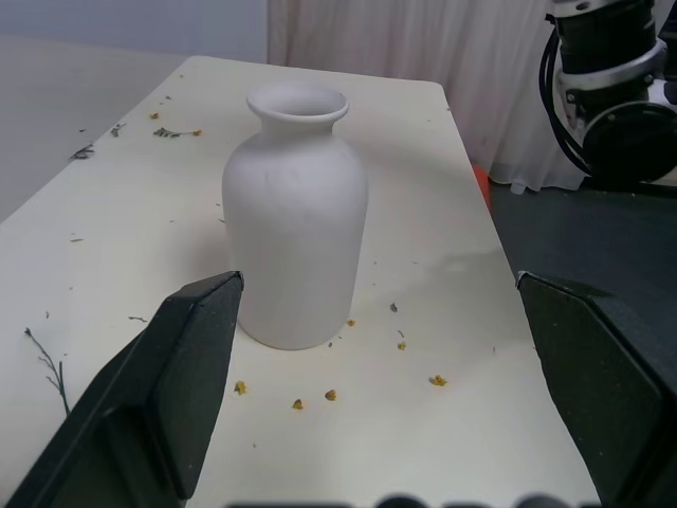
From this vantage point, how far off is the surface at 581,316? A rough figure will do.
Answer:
Its depth is about 3 in.
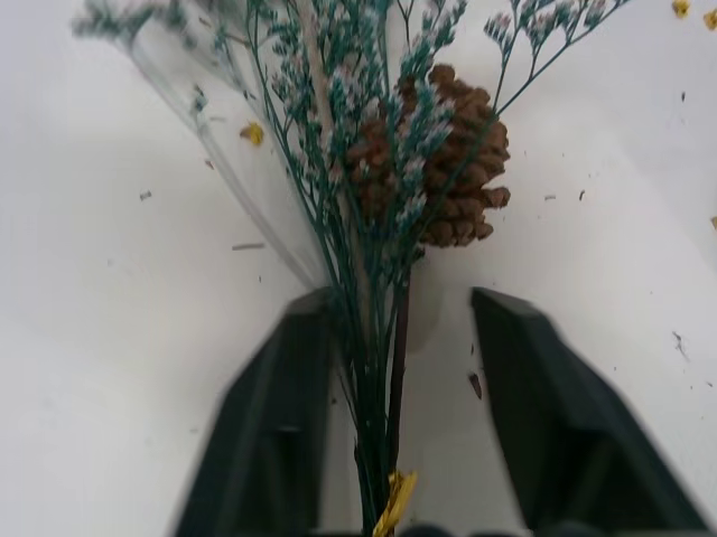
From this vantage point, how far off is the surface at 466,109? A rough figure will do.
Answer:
Its depth is about 4 in.
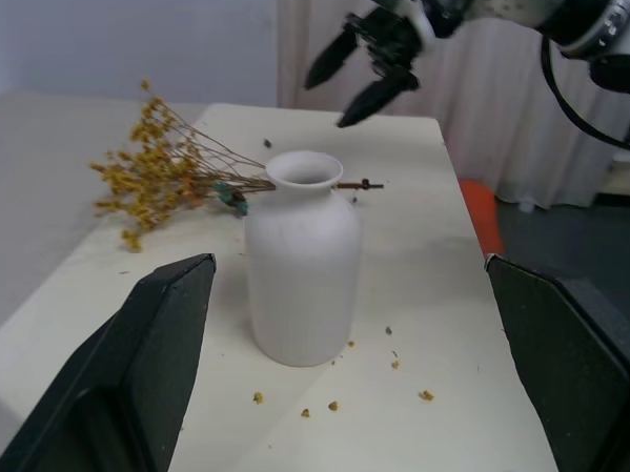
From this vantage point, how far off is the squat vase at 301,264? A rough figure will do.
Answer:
Its depth is about 9 in.
